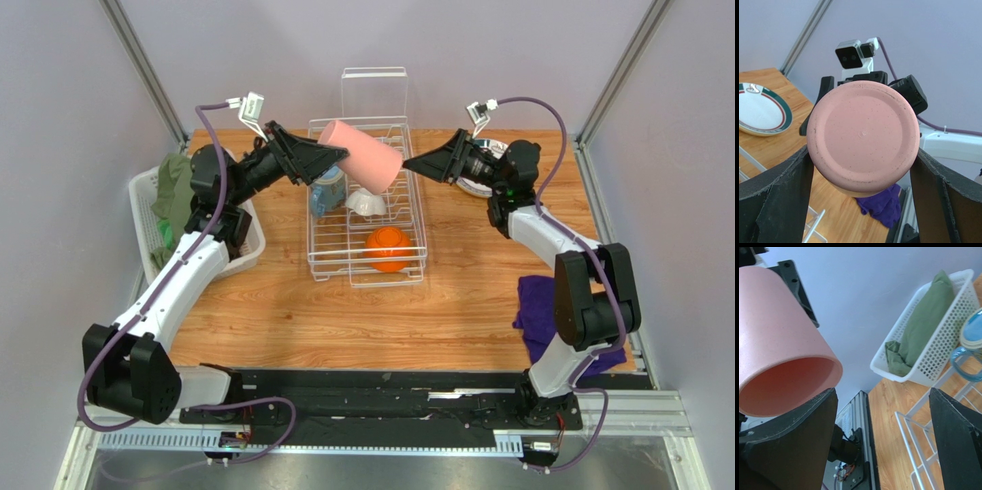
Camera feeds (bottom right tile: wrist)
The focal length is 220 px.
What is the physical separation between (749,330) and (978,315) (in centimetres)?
31.3

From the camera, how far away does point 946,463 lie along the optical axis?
0.10 m

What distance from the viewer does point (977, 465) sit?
68 mm

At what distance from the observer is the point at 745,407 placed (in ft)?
0.54

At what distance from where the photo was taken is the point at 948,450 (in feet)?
0.33

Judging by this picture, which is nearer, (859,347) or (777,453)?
(777,453)

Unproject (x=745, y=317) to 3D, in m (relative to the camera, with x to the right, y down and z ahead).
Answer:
(-0.086, -0.038, 0.172)

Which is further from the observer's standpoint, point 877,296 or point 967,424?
point 877,296

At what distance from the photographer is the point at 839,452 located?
0.64 meters

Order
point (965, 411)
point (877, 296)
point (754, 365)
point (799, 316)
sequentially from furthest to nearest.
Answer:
point (877, 296)
point (799, 316)
point (754, 365)
point (965, 411)

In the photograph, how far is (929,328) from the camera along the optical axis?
589 mm

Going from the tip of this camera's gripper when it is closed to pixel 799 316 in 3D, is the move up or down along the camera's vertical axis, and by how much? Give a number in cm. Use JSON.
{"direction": "up", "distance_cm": 5.9}

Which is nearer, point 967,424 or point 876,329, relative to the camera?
point 967,424

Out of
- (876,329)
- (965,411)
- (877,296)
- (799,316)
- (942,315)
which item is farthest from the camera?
(876,329)

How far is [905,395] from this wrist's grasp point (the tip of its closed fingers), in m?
0.53

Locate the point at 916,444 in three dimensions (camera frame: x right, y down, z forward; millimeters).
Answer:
(96, 130, 362)

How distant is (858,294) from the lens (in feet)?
2.48

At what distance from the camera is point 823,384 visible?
19.9 centimetres

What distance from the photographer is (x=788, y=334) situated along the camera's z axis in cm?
16.0

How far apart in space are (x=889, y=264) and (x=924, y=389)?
0.43m

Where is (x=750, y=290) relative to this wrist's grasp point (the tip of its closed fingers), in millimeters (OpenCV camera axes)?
(-108, -83, 46)

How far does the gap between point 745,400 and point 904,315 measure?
0.66 m

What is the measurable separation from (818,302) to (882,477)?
0.58 meters

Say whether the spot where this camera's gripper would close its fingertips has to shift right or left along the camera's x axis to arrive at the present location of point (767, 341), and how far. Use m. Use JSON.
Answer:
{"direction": "left", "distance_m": 0.077}

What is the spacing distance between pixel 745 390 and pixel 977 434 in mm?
153

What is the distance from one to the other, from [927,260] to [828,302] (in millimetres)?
364

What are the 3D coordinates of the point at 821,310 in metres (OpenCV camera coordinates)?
(-0.134, -0.201, 0.778)
